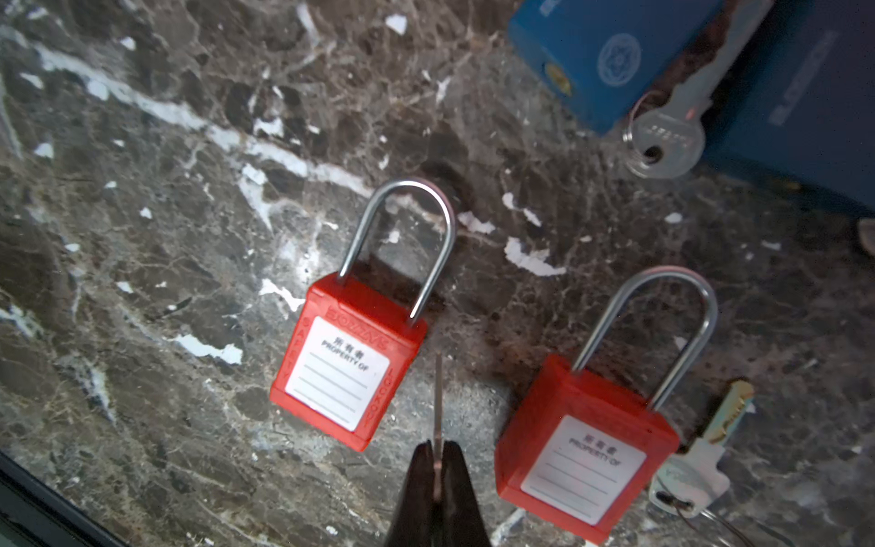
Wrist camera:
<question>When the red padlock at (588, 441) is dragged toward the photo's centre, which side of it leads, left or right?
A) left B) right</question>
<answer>A) left</answer>
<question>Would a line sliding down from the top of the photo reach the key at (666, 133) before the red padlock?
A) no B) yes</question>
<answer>B) yes</answer>
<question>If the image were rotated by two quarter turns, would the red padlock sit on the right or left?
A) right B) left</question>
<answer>B) left</answer>
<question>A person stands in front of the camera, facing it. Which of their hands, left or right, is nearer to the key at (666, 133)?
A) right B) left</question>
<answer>B) left</answer>
